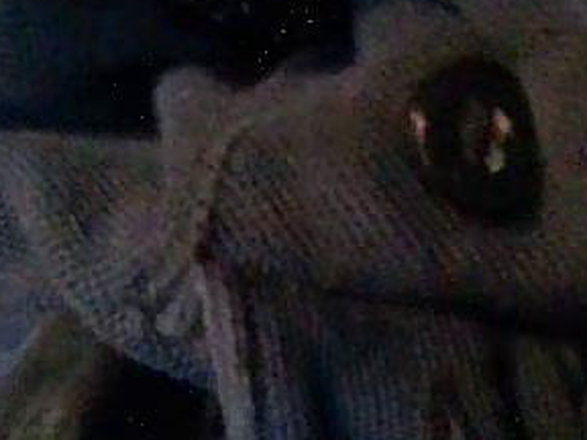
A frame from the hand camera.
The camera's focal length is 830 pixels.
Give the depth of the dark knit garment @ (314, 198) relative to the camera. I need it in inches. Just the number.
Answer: 2
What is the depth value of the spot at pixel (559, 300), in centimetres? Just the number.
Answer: 6
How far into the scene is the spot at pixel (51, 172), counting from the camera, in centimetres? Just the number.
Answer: 6
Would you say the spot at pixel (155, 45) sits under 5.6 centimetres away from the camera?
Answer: No
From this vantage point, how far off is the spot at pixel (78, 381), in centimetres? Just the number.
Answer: 6
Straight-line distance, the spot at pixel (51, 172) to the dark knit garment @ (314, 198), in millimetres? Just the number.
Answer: 21
